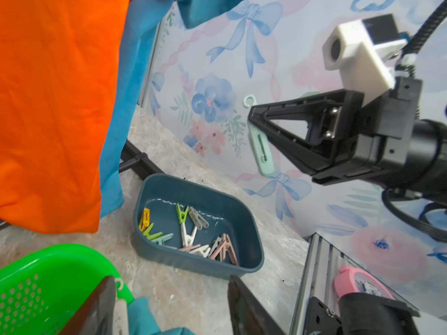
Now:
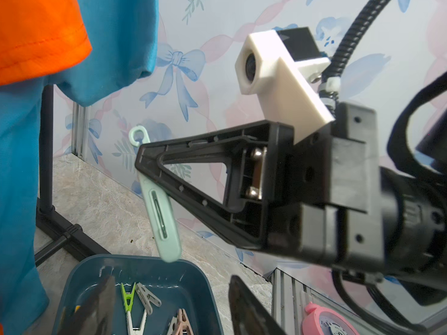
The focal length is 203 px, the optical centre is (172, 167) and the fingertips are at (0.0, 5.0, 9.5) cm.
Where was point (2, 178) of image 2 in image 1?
[130, 75]
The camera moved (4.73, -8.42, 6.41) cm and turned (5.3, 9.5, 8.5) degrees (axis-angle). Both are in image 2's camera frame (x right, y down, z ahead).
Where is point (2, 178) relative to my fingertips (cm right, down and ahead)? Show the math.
Same point in image 1: (130, 75)
Lens distortion: small
With the camera's turn undone = (130, 75) rotated by (-5.3, -9.5, -8.5) degrees = (83, 102)
Parallax in x = 83 − 2 = 81 px
Pixels from centre = 83 − 172 = -89 px
Depth = (focal length × move right − pixels from centre × move ahead) ÷ parallax = (203 × 4.73 − (-89) × 6.41) ÷ 81 = (960.19 − (-570.49)) ÷ 81 = 1530.68 ÷ 81 = 18.9 cm
Right of the camera = (x − centre x) × depth ÷ focal length = (2 − 172) × 18.9 ÷ 203 = -15.8 cm
Down from the camera = (y − centre y) × depth ÷ focal length = (178 − 167) × 18.9 ÷ 203 = 1.0 cm
Offset = (right, down, depth) − fingertips = (-15.8, 1.0, 18.9) − (0.0, 5.0, 9.5) = (-15.8, -4.0, 9.4) cm
Would closing now pinch that exact spot? no
